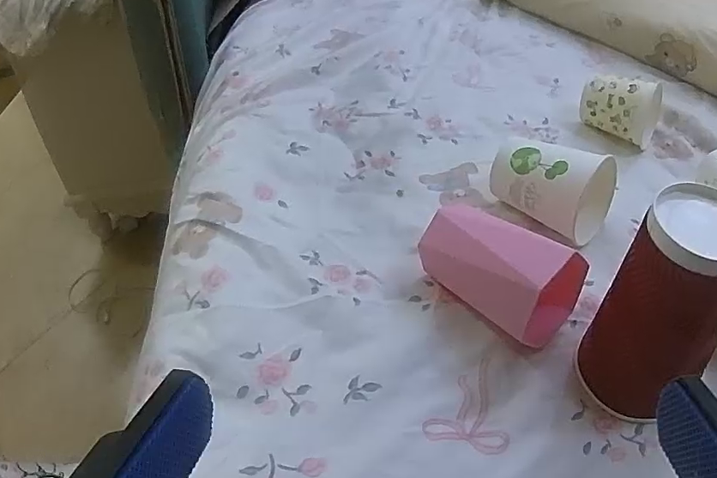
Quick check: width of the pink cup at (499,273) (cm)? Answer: 5.9 cm.
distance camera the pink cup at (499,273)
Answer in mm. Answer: 299 mm.
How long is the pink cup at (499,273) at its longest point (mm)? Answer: 105 mm.
